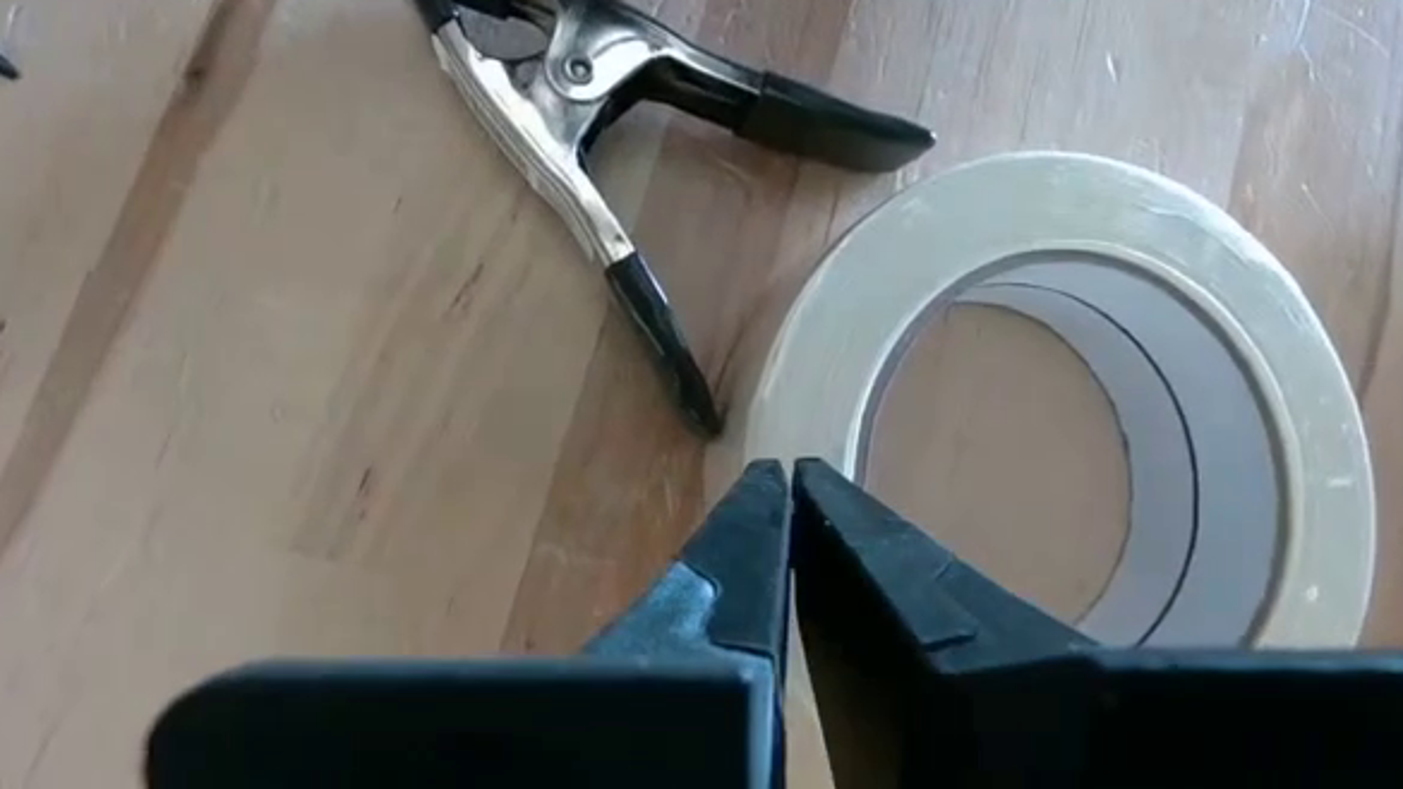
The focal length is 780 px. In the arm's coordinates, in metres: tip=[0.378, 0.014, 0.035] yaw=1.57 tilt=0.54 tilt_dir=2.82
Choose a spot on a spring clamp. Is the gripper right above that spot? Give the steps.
Spring clamp: pixel (586, 121)
Where the gripper would land: (729, 487)
Gap right in the picture ≈ -0.030 m
Gap up in the picture ≈ 0.062 m
Picture right, in the arm's axes = (cos(yaw), sin(yaw)) = (cos(1.57), sin(1.57)) = (0.001, 1.000)
Picture up, in the arm's axes = (-sin(yaw), cos(yaw)) = (-1.000, 0.001)
Move = gap right × picture right + gap up × picture up = -0.030 × (0.001, 1.000) + 0.062 × (-1.000, 0.001) = (-0.062, -0.030) m
New position = tip + move = (0.378, 0.014) + (-0.062, -0.030) = (0.316, -0.016) m
Distance to move = √((-0.062)² + (-0.030)²) = 0.069 m
Lined up (within 0.02 m)? 0.069 ≥ 0.02, so no
